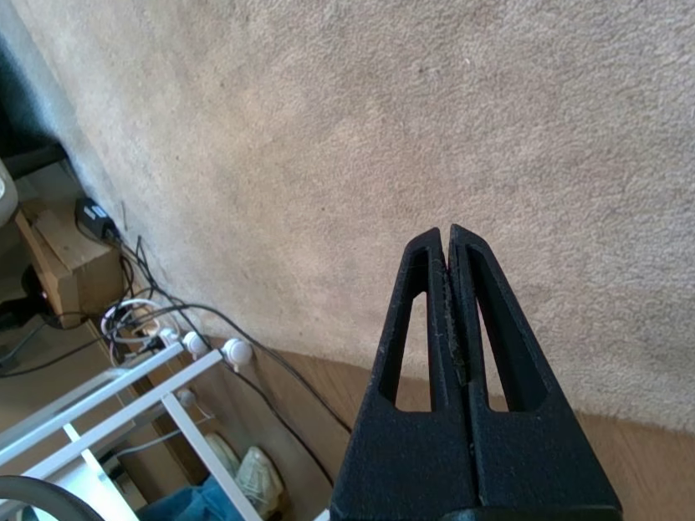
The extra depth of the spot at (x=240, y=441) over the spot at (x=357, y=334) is 79.0 centimetres.
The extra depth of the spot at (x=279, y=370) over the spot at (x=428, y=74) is 55.9 centimetres.
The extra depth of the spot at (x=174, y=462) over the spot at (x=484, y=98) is 156.0 centimetres.
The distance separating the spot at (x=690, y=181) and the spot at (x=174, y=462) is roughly 195.1 centimetres.
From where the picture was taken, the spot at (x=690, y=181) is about 27.2 centimetres away.
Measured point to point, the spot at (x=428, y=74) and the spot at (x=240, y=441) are 126.3 centimetres apart.
